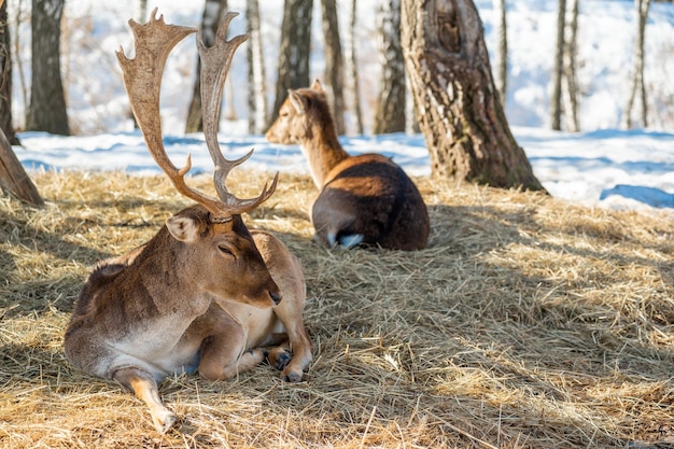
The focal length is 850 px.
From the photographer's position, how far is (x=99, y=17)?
107 feet

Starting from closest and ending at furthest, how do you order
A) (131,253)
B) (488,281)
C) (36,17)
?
(131,253), (488,281), (36,17)

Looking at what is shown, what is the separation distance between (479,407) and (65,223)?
4.07m

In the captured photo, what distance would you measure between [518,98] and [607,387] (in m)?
27.3

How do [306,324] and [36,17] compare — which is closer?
[306,324]

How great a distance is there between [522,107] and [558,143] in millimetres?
19960

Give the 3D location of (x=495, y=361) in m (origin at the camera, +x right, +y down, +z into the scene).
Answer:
(0.90, 0.78, 4.84)

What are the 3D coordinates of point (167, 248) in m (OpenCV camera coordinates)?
(-0.86, 0.12, 4.30)

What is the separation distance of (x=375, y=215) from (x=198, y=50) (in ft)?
9.38

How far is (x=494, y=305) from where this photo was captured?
18.8 ft

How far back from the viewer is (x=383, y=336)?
5078 mm

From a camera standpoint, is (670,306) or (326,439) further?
(670,306)

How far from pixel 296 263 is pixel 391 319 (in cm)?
70

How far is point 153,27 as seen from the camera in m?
4.21

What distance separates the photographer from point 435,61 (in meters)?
8.45

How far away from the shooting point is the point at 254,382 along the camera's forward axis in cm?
443

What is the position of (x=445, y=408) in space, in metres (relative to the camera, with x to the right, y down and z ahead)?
(0.53, 0.90, 4.17)

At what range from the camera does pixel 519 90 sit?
3106 centimetres

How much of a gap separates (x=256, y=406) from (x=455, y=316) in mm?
1951

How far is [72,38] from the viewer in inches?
1137

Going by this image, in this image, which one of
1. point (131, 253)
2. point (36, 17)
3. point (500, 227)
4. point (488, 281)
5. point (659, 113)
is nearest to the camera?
point (131, 253)

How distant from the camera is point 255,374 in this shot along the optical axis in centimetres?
454

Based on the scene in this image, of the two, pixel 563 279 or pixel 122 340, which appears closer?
pixel 122 340
